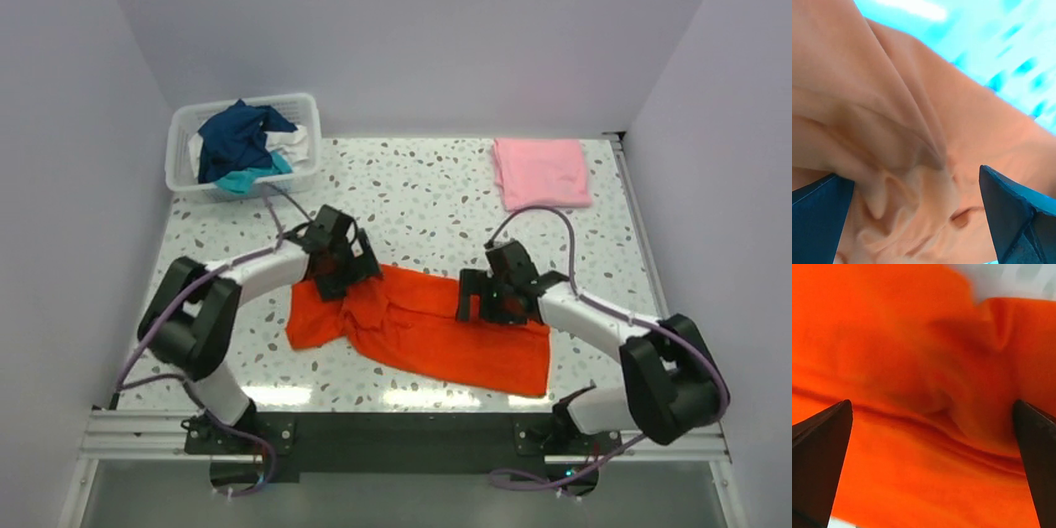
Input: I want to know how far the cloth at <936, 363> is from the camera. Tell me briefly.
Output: The camera is 14.3 centimetres from the cloth at <936, 363>.
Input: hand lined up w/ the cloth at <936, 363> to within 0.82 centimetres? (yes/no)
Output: no
